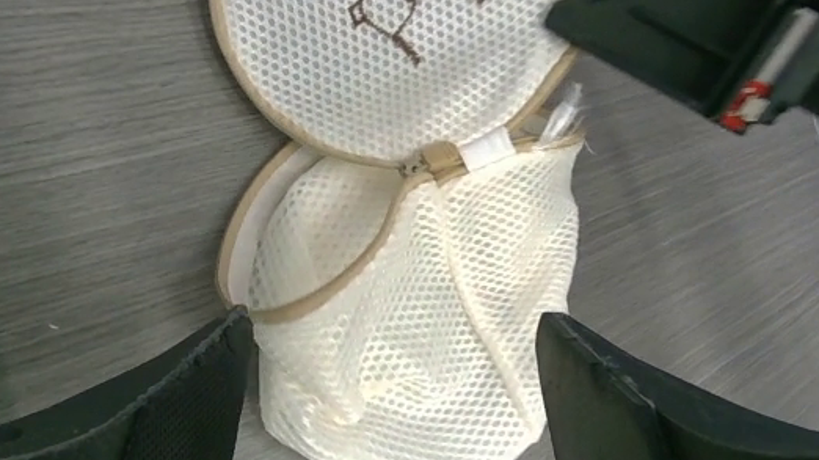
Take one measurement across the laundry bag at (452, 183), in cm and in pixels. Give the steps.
Physical size ≈ 14.3 cm
Edges: (249, 187), (568, 181)
Size in the image = √((568 − 249)² + (187 − 181)²) = 319 px
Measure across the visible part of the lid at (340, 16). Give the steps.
Physical size ≈ 14.2 cm
Edges: (212, 16), (543, 16)
Size in the image = 543 − 212 = 331 px
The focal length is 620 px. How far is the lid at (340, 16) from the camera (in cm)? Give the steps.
Distance from the camera = focal length × physical size ÷ size in the image = 620 × 14.2 ÷ 331 = 26.6 cm
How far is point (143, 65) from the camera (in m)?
0.25
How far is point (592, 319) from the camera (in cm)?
35.1
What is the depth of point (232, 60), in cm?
25.5
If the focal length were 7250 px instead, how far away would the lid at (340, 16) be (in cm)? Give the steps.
Distance from the camera = focal length × physical size ÷ size in the image = 7250 × 14.2 ÷ 331 = 311.0 cm
